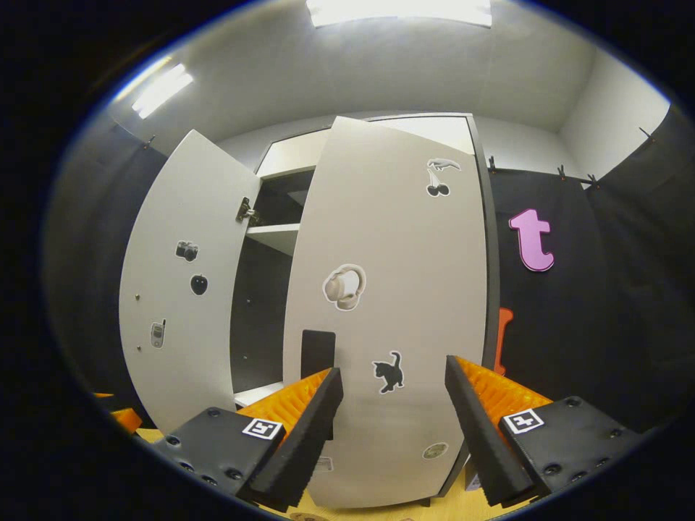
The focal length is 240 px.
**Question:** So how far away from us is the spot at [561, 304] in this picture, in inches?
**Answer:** 21.4 inches

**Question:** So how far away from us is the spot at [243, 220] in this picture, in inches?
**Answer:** 20.4 inches

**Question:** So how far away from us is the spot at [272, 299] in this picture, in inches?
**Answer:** 25.5 inches

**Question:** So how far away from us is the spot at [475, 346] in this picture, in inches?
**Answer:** 10.3 inches

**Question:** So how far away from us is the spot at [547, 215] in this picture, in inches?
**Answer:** 25.6 inches

